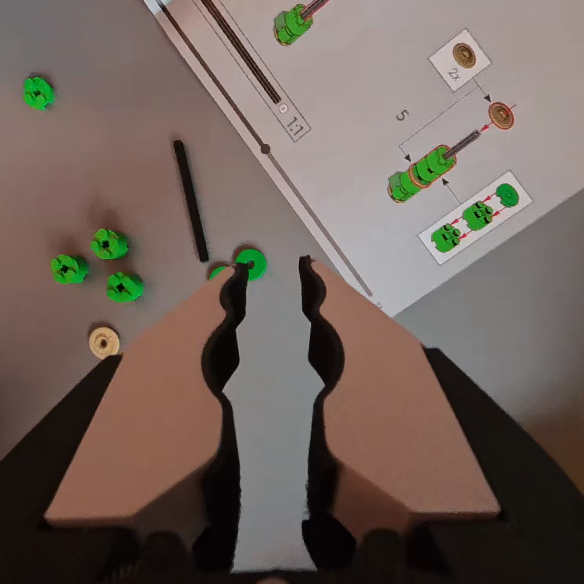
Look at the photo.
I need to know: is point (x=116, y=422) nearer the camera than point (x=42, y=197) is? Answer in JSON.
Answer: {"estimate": true}
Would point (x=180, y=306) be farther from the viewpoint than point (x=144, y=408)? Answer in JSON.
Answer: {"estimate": true}
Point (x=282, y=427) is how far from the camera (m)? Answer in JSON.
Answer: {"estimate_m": 0.22}
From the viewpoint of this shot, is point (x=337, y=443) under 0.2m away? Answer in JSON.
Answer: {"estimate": true}
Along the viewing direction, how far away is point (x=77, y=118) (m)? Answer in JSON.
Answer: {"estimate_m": 0.23}
